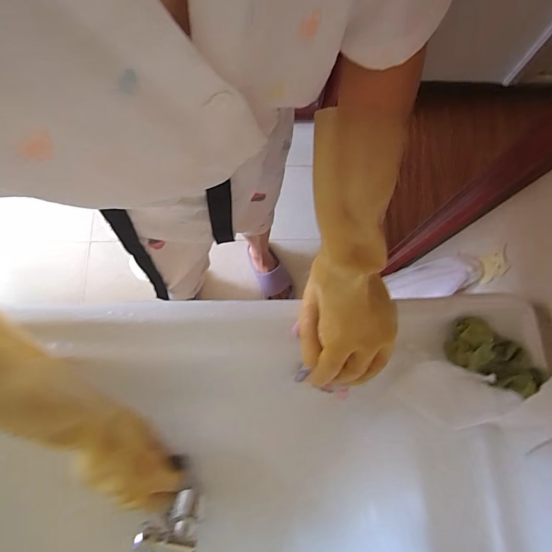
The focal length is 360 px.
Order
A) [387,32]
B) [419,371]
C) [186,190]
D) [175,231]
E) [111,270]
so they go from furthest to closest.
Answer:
1. [111,270]
2. [175,231]
3. [419,371]
4. [186,190]
5. [387,32]

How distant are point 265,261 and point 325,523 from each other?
2.699 feet

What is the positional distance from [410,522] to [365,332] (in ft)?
0.695

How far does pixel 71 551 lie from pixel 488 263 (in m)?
0.670

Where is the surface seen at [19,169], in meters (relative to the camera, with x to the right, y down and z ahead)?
(-0.153, -0.064, 0.212)

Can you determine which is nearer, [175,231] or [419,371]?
[419,371]

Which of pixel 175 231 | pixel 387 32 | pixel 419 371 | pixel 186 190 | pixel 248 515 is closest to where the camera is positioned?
pixel 387 32

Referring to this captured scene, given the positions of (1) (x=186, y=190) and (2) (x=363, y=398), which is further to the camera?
(2) (x=363, y=398)

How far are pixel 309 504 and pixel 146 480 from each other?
0.195 metres

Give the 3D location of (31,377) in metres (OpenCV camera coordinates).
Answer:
(-0.219, 0.090, 0.327)

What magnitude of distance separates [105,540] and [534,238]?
684 mm

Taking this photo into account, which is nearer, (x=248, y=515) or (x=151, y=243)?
(x=248, y=515)

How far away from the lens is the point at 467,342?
0.373 meters

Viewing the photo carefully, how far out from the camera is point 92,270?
1.256 meters

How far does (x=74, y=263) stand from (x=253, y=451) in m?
1.022

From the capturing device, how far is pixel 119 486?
36.6cm

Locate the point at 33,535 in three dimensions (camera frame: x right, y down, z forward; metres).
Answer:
(-0.303, 0.324, 0.465)

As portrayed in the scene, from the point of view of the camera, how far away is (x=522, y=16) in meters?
1.054

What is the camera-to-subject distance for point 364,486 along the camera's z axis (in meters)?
0.424

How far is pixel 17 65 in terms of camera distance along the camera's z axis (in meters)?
0.166

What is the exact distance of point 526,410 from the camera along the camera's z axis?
34.6cm

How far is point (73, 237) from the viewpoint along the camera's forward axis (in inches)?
47.50

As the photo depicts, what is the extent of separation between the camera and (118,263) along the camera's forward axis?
131.5cm
